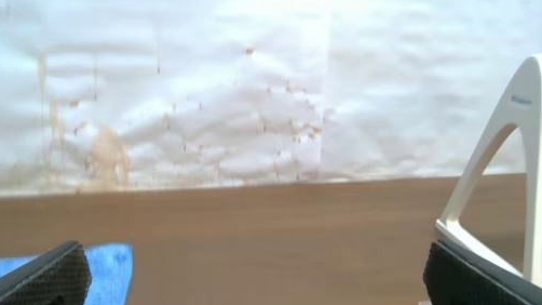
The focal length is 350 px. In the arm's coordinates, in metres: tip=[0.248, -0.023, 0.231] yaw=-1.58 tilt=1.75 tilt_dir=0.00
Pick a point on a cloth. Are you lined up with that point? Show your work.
Cloth: pixel (110, 256)
Going straight down, the gripper lands: below the picture
Error right in the picture ≈ -0.185 m
Error up in the picture ≈ 0.288 m
Picture right, in the arm's axes = (cos(yaw), sin(yaw)) = (cos(-1.58), sin(-1.58)) = (-0.009, -1.000)
Picture up, in the arm's axes = (-sin(yaw), cos(yaw)) = (1.000, -0.009)
Move = error right * picture right + error up * picture up = -0.185 * (-0.009, -1.000) + 0.288 * (1.000, -0.009) = (0.290, 0.182) m
Target = tip + move = (0.248, -0.023) + (0.290, 0.182) = (0.538, 0.159) m
Length of the move = sqrt(0.290^2 + 0.182^2) = 0.342 m
Lined up (within 0.02 m)? 0.342 >= 0.02, so no
